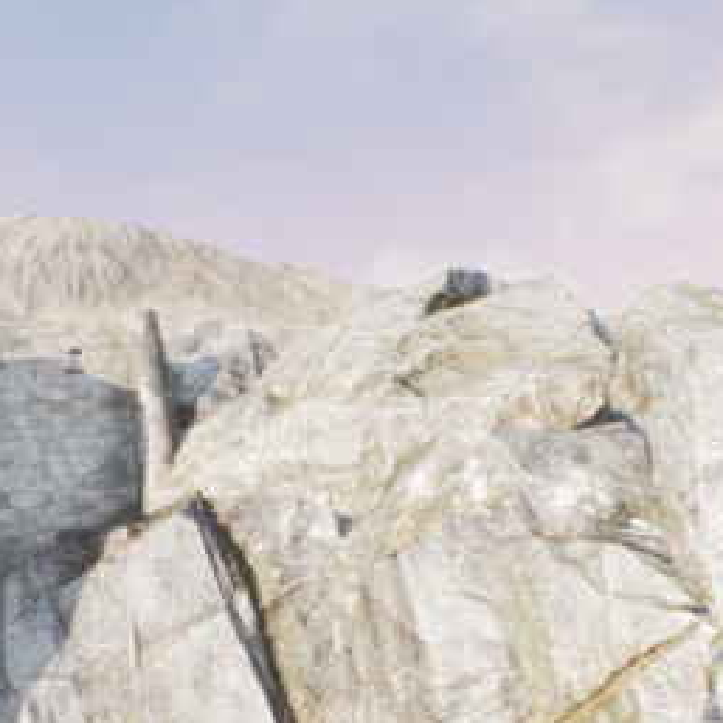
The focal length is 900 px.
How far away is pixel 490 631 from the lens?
709 inches

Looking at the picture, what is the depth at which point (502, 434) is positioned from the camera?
20947 millimetres

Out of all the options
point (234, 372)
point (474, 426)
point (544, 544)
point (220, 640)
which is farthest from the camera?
point (234, 372)

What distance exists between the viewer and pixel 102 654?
874 inches

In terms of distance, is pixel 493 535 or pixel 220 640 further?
pixel 220 640

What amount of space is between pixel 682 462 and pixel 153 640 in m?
13.3

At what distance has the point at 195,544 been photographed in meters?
23.2

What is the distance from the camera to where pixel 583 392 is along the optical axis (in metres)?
22.8

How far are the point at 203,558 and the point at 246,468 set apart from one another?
10.4 feet

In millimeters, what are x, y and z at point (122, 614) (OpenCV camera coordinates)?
(-6344, 6722, 22675)

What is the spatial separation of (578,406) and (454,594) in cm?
637

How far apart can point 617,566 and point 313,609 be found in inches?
332

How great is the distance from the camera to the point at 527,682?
17104mm

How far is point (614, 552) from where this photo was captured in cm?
1728

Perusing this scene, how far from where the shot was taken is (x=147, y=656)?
2178cm

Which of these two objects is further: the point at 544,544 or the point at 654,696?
the point at 544,544

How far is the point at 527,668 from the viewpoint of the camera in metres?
17.3

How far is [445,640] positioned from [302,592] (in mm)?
5558

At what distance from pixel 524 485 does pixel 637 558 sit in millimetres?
3369

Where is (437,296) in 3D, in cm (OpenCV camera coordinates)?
(241, -181, 3072)

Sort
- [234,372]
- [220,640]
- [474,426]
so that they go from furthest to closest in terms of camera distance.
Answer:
1. [234,372]
2. [474,426]
3. [220,640]

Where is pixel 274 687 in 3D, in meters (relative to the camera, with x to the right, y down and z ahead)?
(-2.13, 8.02, 20.87)

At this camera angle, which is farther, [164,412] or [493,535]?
[164,412]
